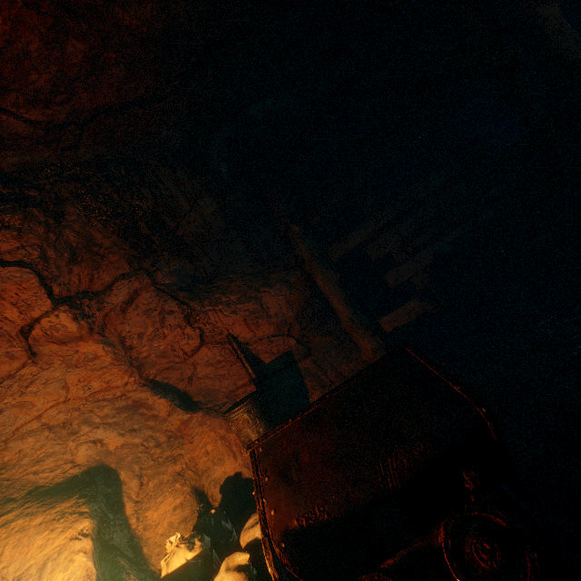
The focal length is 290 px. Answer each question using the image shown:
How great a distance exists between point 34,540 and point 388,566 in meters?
3.47

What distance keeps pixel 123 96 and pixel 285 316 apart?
3.78 m

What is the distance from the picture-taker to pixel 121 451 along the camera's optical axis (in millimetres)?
4238

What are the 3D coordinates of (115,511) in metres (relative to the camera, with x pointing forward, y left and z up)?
(3.69, 2.22, -2.81)

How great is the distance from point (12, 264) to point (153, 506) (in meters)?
3.59

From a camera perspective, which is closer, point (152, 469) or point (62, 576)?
point (62, 576)

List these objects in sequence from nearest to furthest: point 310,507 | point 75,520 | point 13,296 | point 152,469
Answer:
point 310,507, point 75,520, point 13,296, point 152,469

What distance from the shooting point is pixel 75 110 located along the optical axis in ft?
10.7

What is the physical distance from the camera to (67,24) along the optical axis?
8.29 feet

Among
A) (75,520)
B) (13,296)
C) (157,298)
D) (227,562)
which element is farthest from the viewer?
(157,298)

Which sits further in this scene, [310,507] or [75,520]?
[75,520]

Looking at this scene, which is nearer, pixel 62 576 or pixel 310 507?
pixel 310 507

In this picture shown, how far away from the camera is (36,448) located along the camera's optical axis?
3.91 metres

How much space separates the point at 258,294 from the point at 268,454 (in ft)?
11.0

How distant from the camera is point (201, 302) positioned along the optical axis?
508 centimetres

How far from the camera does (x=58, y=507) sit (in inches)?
123

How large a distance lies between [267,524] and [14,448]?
4160 millimetres

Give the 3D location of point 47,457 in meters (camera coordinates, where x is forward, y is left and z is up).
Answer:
(3.91, 3.27, -2.26)

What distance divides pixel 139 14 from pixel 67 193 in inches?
93.1

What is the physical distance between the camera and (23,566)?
272 centimetres

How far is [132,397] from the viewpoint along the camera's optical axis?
15.9 feet

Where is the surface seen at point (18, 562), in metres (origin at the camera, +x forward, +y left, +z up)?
(2.75, 2.57, -2.57)

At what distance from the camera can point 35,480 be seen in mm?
3627
